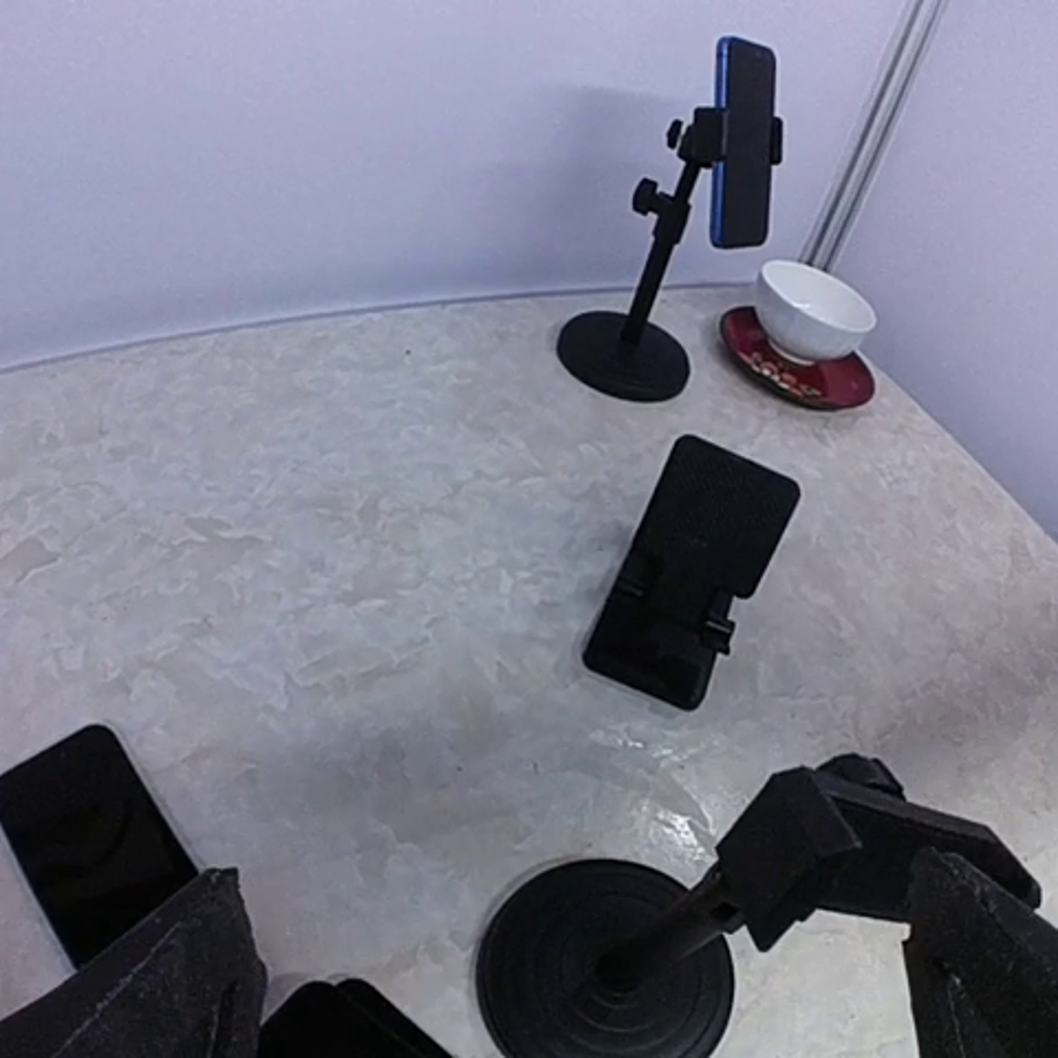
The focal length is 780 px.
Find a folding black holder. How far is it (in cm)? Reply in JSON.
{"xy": [713, 523], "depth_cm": 38.8}
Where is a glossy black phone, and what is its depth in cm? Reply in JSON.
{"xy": [741, 60], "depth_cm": 43.2}
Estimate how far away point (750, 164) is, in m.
0.474
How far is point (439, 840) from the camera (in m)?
0.330
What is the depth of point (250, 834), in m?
0.307
